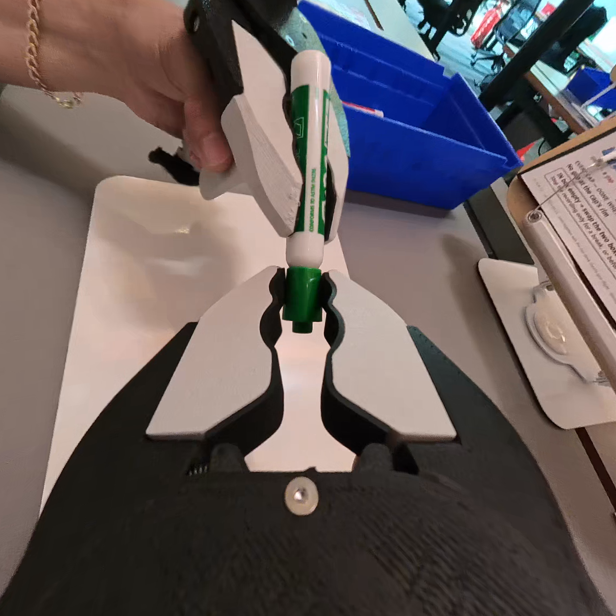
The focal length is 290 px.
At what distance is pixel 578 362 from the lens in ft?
1.299

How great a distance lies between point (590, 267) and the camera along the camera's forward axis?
28.0 cm

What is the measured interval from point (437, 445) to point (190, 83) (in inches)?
6.87

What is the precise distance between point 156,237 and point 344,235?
19.7 cm

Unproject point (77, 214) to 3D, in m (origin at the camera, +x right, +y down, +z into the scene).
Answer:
(-0.181, -0.075, 0.221)

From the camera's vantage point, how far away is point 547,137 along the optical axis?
5.195 feet

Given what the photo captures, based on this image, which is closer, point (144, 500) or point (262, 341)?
point (144, 500)

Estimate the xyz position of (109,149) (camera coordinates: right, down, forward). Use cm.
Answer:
(-18.4, -14.8, 25.7)

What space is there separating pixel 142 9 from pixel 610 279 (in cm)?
40.4

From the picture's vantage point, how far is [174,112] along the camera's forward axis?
0.166 metres

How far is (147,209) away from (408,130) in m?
0.268

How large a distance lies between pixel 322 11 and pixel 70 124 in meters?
0.325

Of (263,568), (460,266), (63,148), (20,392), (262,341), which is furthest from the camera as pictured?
(460,266)

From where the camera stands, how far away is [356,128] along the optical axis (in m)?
0.284

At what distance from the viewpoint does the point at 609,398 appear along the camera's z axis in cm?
39.6

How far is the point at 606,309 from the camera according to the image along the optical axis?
0.880 ft

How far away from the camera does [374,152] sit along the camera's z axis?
12.52 inches

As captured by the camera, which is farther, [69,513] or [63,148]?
[63,148]

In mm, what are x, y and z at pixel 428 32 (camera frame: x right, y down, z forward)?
(1266, -2923, 2939)

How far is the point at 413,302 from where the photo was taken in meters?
0.334

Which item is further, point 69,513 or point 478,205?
point 478,205

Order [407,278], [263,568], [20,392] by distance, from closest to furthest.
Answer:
1. [263,568]
2. [20,392]
3. [407,278]

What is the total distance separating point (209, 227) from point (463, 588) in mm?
274
